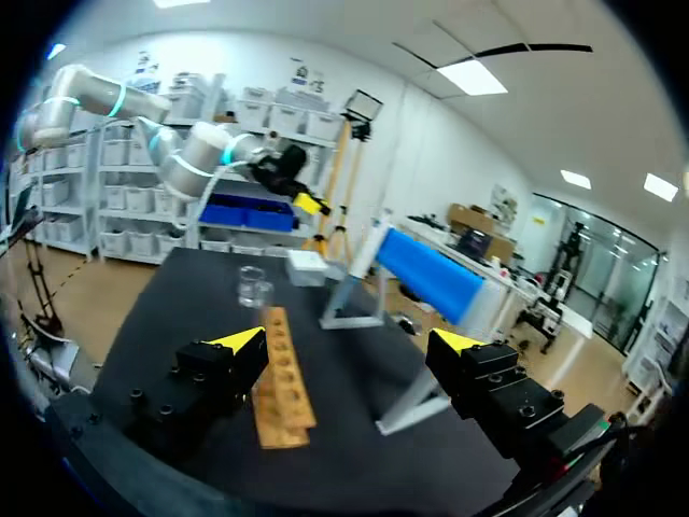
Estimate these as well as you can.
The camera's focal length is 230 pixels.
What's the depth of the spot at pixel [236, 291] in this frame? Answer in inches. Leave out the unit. 21.9
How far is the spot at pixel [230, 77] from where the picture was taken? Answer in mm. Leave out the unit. 1589
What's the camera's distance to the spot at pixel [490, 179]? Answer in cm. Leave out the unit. 341.6
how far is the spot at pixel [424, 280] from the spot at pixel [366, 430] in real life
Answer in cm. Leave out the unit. 25.7
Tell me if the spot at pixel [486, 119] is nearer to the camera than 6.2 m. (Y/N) Y
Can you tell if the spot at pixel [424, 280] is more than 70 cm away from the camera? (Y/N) N
